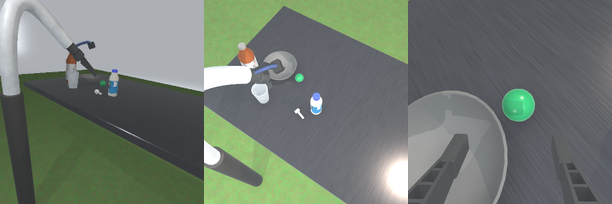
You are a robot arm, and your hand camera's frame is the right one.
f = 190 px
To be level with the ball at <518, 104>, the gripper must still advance 0.071 m.
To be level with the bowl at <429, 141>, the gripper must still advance 0.089 m.
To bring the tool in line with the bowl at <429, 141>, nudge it left.
